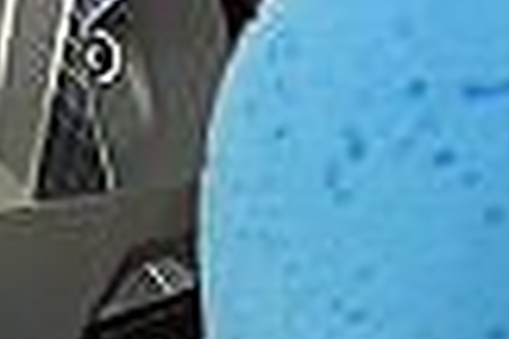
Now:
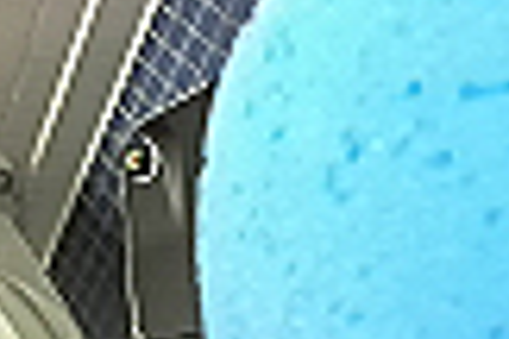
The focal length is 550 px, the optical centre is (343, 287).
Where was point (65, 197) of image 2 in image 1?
[38, 117]
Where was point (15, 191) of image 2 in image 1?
out of view
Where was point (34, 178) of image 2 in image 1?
[1, 100]
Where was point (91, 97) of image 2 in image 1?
[45, 4]
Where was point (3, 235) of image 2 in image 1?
out of view
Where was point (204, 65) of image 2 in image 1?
out of view
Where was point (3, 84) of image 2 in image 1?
out of view
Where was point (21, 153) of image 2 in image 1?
out of view
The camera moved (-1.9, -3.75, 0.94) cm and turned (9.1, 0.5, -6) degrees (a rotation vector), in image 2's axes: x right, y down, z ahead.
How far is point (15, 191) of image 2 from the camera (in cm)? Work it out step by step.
Same point in image 1: out of view, so can't triangulate
Depth by eye ≈ 98.5 cm
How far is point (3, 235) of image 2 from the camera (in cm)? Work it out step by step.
Same point in image 1: out of view, so can't triangulate
Depth by eye ≈ 93.7 cm
